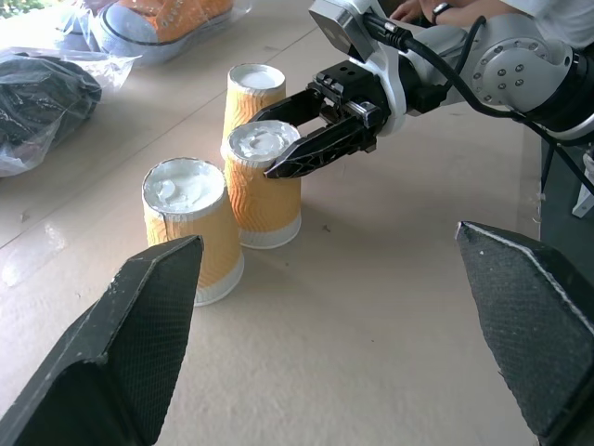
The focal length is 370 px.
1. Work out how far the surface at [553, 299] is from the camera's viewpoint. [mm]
65 millimeters
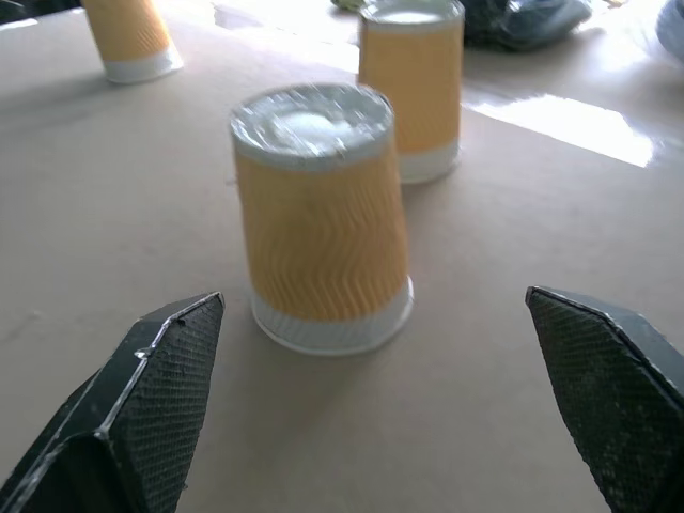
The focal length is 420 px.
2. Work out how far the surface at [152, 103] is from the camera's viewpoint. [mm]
366 millimeters
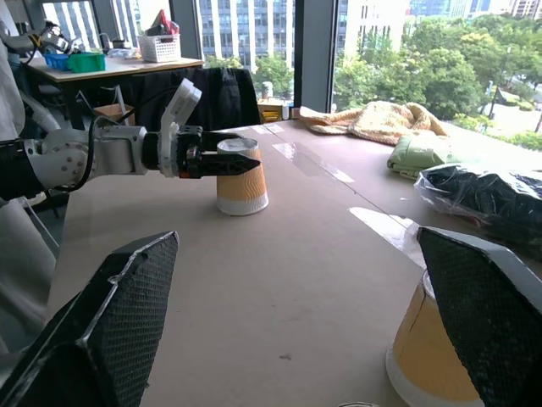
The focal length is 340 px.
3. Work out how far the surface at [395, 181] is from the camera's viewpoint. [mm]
519 millimeters
